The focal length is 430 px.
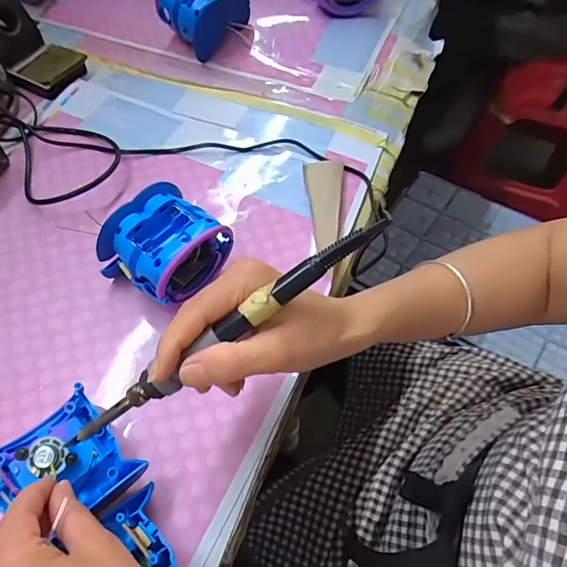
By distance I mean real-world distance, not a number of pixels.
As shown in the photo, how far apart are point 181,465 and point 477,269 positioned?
26.5 centimetres

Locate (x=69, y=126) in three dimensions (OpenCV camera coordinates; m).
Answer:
(-0.251, -0.180, 0.479)

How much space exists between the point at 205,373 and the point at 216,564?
142 mm

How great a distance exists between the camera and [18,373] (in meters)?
0.320

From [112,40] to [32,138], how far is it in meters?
0.223

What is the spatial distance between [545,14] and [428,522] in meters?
1.068

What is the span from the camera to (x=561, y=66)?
1.069 m

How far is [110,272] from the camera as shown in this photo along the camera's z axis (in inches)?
14.14

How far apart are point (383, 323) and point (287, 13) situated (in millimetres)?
515

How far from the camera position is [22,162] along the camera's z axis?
444 millimetres

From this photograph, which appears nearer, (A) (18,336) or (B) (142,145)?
(A) (18,336)

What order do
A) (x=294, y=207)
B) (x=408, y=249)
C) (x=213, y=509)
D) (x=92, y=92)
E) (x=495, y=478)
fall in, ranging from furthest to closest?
(x=408, y=249) → (x=92, y=92) → (x=294, y=207) → (x=495, y=478) → (x=213, y=509)

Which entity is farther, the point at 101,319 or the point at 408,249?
the point at 408,249

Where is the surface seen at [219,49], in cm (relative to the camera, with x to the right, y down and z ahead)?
(-8.8, -29.7, 56.4)

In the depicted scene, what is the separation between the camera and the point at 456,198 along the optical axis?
3.625ft

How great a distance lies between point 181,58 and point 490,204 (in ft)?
2.674

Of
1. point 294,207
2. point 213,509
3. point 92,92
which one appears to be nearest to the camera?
point 213,509

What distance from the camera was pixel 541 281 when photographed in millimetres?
349

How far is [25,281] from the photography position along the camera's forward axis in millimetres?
366

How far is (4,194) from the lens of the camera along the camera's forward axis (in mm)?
421

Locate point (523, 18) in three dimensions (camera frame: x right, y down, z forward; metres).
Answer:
(0.478, -0.537, 0.993)

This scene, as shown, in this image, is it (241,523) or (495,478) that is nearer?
(241,523)

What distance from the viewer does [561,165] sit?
5.189ft
